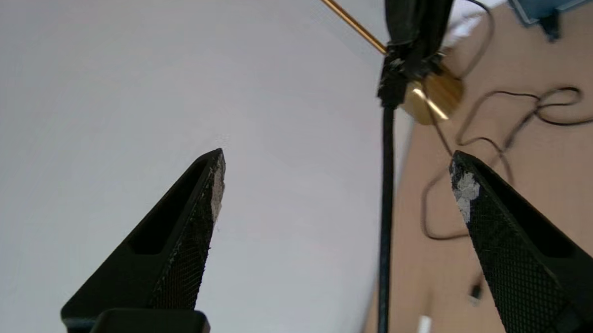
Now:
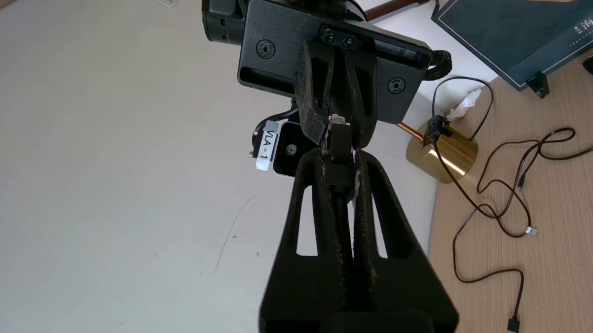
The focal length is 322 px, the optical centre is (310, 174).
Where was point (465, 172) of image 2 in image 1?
[447, 117]
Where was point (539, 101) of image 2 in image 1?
[547, 46]
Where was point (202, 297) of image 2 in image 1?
hidden
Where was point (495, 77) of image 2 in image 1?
[499, 2]
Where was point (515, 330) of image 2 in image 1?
[476, 296]
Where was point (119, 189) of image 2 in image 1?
[20, 134]
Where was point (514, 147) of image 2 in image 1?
[507, 98]
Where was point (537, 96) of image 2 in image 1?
[545, 40]
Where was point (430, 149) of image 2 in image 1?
[416, 87]
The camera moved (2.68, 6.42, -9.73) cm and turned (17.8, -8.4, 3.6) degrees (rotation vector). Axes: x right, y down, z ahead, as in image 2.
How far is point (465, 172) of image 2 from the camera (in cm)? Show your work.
In image 1: (447, 117)
Lens distortion: small
With the camera's turn undone = (447, 117) rotated by (-17.8, 8.4, -3.6) degrees = (504, 207)
Parallax in x = 504 - 465 = 39 px
Pixels from centre = 504 - 310 = 194 px
Depth = (focal length × move right - pixels from centre × move ahead) / parallax = (322 × 2.68 - 194 × (-9.73)) / 39 = (862.96 - (-1887.62)) / 39 = 2750.58 / 39 = 70.5 cm
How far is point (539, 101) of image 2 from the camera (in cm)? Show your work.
In image 1: (547, 46)
Lens distortion: small
With the camera's turn undone = (547, 46) rotated by (-17.8, 8.4, -3.6) degrees = (598, 127)
Parallax in x = 598 - 539 = 59 px
Pixels from centre = 598 - 310 = 288 px
Depth = (focal length × move right - pixels from centre × move ahead) / parallax = (322 × 2.68 - 288 × (-9.73)) / 59 = (862.96 - (-2802.24)) / 59 = 3665.2 / 59 = 62.1 cm
